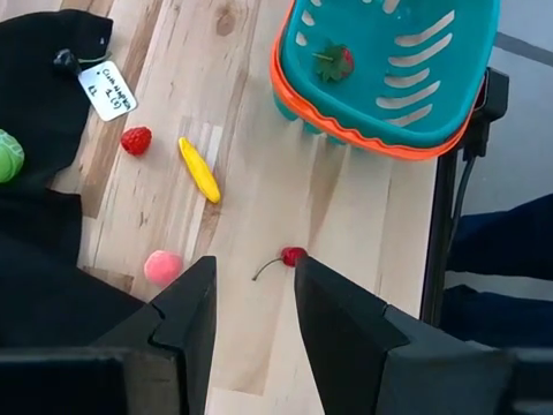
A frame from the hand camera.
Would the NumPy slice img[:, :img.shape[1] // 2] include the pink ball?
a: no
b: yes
b
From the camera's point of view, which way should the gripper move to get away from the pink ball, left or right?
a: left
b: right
b
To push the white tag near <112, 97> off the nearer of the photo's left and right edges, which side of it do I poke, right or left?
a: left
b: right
b
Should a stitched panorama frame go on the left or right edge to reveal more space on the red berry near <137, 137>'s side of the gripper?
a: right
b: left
b
